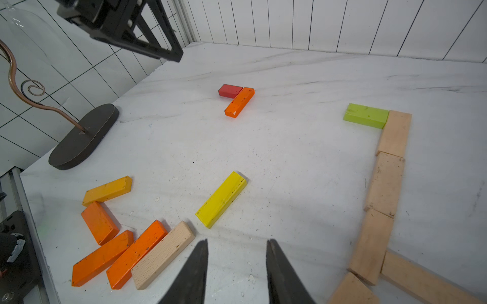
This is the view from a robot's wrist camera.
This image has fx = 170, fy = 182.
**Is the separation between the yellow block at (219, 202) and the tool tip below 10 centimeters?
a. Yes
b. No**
b.

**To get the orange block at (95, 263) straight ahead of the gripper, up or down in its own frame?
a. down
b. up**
a.

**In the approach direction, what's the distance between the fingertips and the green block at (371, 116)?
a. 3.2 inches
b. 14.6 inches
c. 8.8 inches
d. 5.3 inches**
c.

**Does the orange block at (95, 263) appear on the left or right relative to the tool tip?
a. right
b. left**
b.

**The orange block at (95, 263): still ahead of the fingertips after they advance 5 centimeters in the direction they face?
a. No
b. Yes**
b.

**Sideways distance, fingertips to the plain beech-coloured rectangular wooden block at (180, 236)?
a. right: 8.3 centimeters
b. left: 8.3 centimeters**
b.

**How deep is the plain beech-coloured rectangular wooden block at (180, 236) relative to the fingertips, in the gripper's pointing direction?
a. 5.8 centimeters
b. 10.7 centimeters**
b.

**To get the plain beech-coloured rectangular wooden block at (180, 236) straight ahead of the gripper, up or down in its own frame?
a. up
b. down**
b.

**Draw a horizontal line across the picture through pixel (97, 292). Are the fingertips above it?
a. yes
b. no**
a.

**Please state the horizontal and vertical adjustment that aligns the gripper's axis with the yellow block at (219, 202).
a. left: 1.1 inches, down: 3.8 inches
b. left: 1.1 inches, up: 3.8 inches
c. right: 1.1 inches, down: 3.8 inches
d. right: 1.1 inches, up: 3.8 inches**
a.

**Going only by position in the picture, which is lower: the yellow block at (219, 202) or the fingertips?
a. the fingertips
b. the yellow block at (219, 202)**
a.

